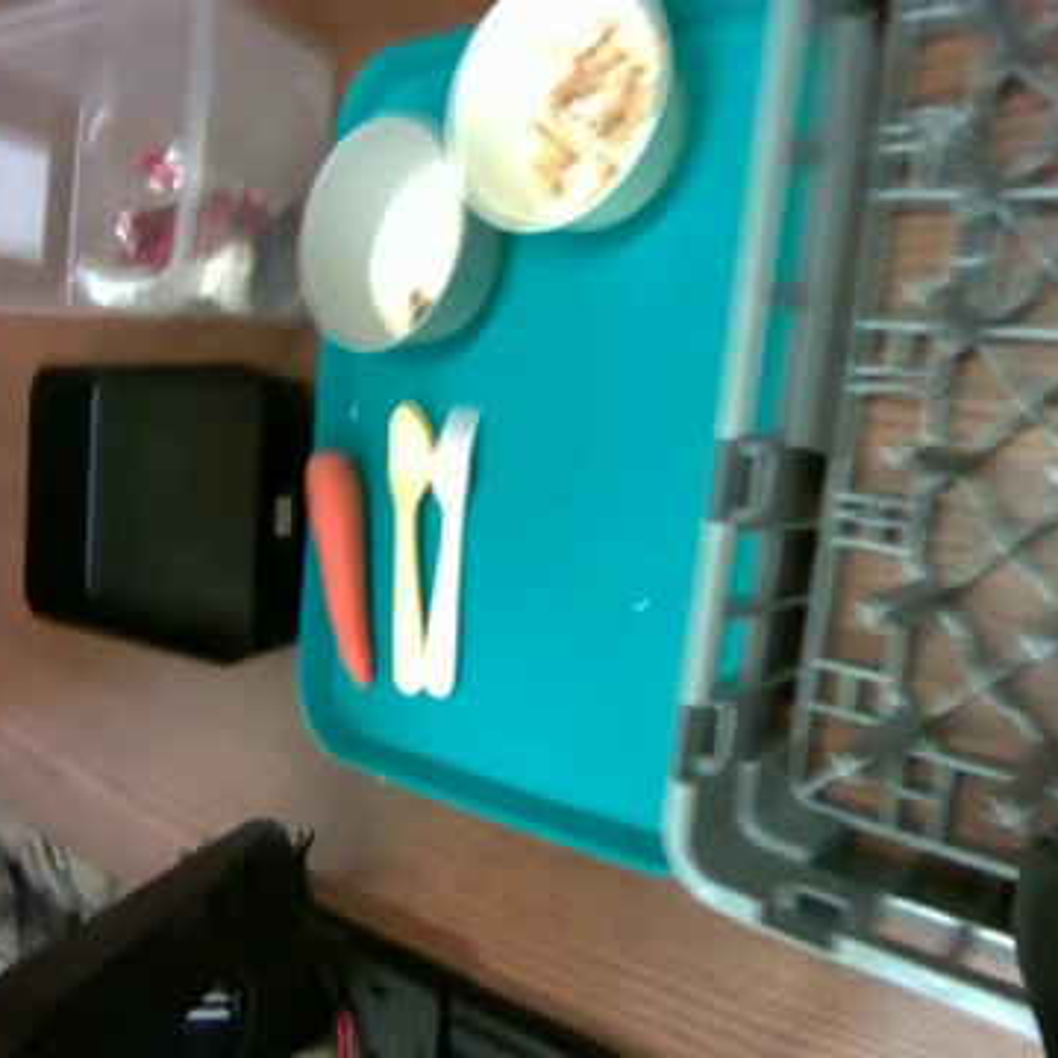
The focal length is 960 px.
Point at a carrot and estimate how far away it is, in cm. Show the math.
Position in the image: (336, 501)
Edges: (331, 452), (348, 669)
Span in pixels = √((348 − 331)² + (669 − 452)²) = 218 px
Physical span ≈ 12.6 cm
Depth = focal length × physical span / span in pixels = 960 × 12.6 / 218 = 55.5 cm
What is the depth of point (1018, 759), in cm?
36.7
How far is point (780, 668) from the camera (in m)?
0.389
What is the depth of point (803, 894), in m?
0.339
